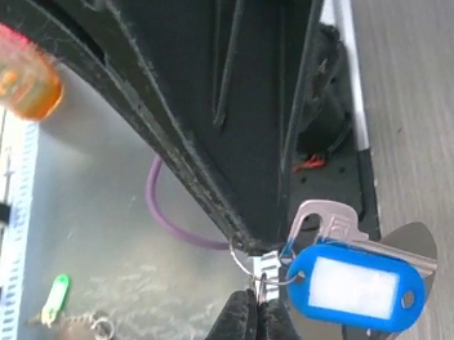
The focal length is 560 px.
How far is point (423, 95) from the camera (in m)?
0.515
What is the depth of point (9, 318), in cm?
69.5
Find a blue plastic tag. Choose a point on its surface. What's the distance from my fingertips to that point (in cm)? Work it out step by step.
Where the fingertips would meet: pixel (258, 309), depth ≈ 14.9 cm
Blue plastic tag: pixel (357, 289), depth ≈ 16.2 cm
Ahead = object depth - fingertip depth = 16.2 - 14.9 = 1.3 cm
Right of the fingertips ≈ 2.9 cm
Down from the fingertips ≈ -0.4 cm
Straight-line distance = √(ahead² + right² + down²) = √(1.3² + 2.9² + (-0.4)²) = 3.2 cm
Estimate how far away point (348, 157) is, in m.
0.526
